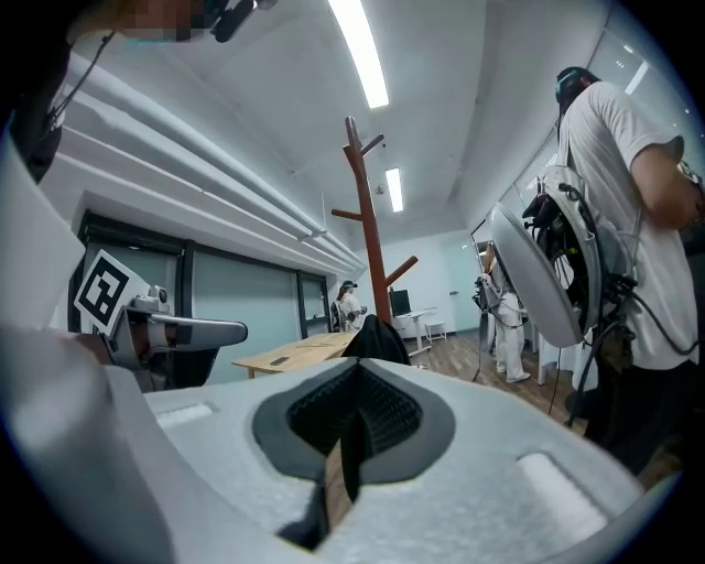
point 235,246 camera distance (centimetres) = 148
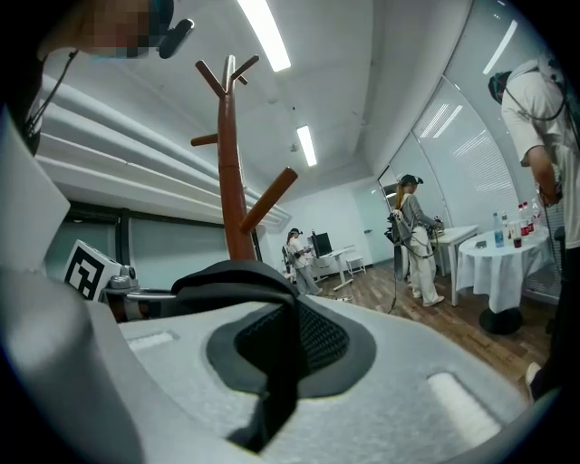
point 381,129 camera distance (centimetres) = 235
